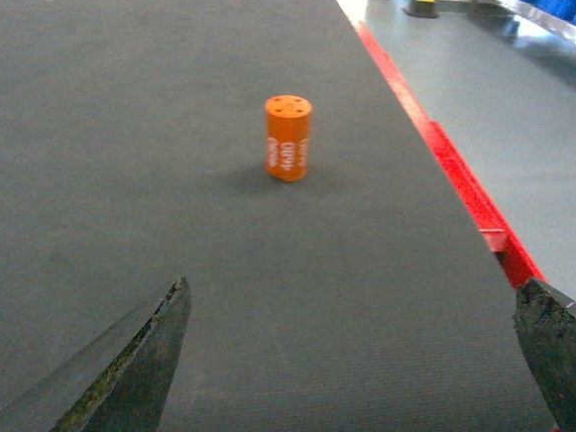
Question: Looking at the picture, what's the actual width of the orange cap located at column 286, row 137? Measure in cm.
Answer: Around 4.3 centimeters

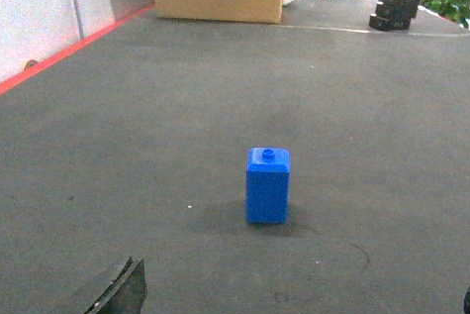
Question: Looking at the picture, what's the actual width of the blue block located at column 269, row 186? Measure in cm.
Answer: Around 4.5 centimeters

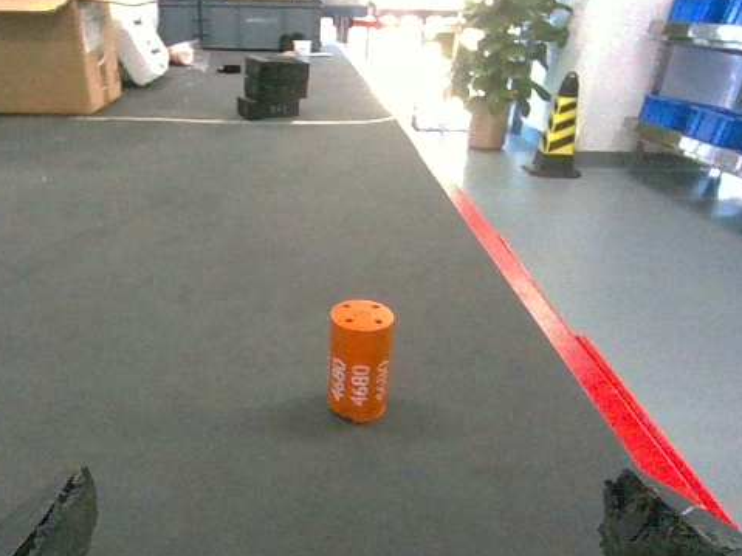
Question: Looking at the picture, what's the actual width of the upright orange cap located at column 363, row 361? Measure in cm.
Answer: Around 4.3 centimeters

